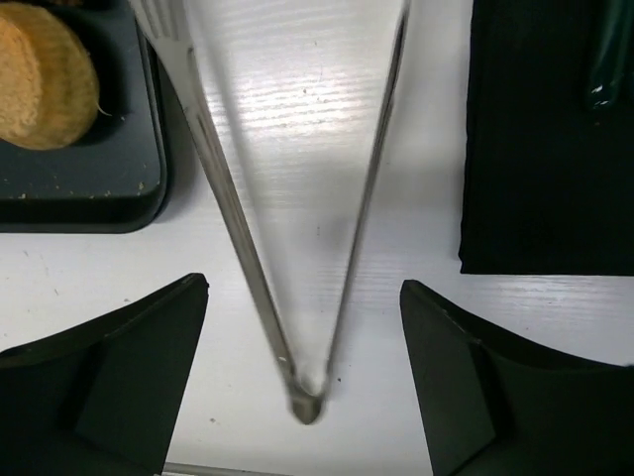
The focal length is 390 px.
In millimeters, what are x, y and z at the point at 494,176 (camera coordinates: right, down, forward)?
(84, -31, 183)

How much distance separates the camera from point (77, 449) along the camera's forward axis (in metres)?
0.074

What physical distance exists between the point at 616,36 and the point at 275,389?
0.252 metres

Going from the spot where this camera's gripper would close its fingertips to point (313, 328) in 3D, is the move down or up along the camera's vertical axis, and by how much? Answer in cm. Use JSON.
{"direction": "down", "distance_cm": 3.6}

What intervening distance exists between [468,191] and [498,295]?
0.061 meters

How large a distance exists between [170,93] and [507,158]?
0.566 feet

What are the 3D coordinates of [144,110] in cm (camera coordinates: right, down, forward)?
(-9.3, -7.1, 20.8)

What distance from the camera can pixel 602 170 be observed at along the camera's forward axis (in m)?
0.173

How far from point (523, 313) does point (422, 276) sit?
0.191 feet

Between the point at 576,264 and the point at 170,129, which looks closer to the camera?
the point at 576,264

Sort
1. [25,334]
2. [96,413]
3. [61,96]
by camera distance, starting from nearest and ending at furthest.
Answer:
[96,413] < [61,96] < [25,334]

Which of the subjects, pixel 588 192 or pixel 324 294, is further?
pixel 324 294

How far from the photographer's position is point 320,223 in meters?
0.214

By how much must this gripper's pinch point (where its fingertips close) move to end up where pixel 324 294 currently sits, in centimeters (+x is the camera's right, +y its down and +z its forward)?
(1.0, 1.4, 7.8)

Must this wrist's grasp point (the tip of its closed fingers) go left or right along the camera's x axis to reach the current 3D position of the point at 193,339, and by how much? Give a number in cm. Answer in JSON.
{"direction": "left", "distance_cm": 3.8}

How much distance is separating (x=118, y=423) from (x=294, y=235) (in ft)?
0.468

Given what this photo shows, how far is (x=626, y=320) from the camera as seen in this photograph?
201mm

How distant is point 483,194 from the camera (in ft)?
0.613

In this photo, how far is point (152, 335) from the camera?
10.4 cm

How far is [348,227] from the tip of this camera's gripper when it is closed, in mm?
71

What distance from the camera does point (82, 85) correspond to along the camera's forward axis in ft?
0.620

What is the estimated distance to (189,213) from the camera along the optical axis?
0.226 m

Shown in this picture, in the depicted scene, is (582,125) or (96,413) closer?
(96,413)

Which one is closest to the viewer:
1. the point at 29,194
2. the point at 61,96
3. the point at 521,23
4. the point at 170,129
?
the point at 521,23

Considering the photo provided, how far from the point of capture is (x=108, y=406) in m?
0.083

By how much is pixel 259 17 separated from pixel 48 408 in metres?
0.184

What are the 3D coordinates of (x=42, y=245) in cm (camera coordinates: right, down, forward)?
(-18.0, 0.2, 25.2)
